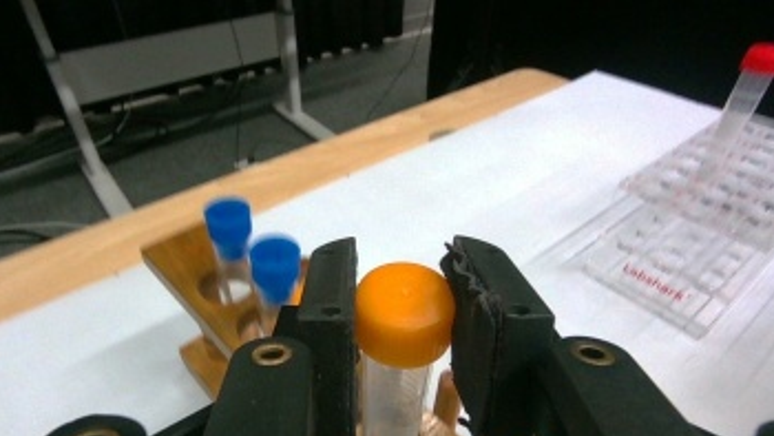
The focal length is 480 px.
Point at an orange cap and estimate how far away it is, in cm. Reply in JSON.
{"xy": [405, 308], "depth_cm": 8.4}
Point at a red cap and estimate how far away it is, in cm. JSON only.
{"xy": [766, 58], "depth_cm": 28.5}
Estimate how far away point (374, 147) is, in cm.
49.9
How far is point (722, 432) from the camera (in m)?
0.24
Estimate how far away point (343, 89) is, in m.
2.09
